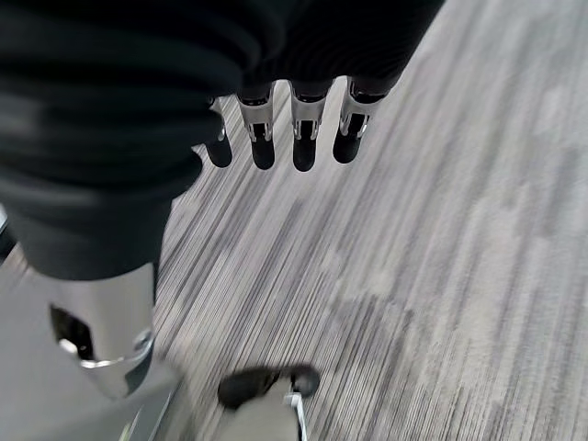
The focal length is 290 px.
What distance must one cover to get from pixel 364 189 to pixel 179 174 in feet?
1.860

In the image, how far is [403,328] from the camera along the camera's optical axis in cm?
51.2

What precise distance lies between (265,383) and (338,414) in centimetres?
13.1

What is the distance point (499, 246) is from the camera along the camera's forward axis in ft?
1.752

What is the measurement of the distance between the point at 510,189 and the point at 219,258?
0.581 metres

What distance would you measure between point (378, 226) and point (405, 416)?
329 mm

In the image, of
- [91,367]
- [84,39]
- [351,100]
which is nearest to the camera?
[84,39]

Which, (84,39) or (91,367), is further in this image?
(91,367)

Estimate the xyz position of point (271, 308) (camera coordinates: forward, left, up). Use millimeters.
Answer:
(540, 16, -141)

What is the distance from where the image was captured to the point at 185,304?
55.9 cm

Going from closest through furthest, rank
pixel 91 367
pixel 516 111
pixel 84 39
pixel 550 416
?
1. pixel 84 39
2. pixel 91 367
3. pixel 550 416
4. pixel 516 111

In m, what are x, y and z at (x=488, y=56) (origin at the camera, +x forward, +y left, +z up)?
(0.644, -0.463, 0.391)

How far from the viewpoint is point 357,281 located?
541 millimetres

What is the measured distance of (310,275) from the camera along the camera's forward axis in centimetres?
55.1

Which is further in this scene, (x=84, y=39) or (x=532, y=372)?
(x=532, y=372)

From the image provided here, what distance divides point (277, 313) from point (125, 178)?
50.9 centimetres

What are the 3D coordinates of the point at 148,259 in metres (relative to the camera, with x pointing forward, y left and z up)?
(0.069, 0.031, -0.006)

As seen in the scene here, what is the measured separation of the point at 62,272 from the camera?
0.197 ft

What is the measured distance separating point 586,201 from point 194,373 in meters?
0.798

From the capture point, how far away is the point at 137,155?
0.175 ft

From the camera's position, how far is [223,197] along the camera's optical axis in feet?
2.027

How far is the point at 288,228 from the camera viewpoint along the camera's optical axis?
584mm

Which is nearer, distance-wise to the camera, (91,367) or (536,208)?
(91,367)
